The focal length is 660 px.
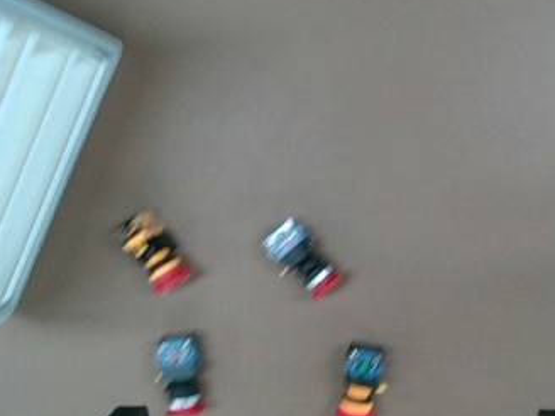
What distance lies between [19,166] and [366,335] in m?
0.350

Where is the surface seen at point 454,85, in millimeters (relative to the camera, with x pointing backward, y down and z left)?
(-625, -121, -174)

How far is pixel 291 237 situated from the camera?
0.630m

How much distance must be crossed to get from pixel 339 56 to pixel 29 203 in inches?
12.37

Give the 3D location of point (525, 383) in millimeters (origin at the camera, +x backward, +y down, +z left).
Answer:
(-641, 180, -253)

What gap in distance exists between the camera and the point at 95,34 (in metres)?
0.599

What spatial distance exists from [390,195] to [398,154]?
41 millimetres

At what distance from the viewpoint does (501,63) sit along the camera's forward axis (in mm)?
619

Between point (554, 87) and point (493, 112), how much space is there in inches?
2.61

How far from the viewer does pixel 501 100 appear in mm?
622

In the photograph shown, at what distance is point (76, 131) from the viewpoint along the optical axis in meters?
0.650

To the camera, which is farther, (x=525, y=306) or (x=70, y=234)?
(x=70, y=234)

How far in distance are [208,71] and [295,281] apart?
0.221 meters

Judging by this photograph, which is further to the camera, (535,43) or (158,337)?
(158,337)

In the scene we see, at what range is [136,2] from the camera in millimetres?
653

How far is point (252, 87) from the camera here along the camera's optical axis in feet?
2.125

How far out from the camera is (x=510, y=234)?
24.83 inches

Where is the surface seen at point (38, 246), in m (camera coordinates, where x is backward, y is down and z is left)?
(-0.676, 0.036, 0.226)

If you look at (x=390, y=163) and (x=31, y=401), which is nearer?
(x=390, y=163)

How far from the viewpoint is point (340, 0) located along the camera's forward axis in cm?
63.1

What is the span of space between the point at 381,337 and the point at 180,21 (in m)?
0.367
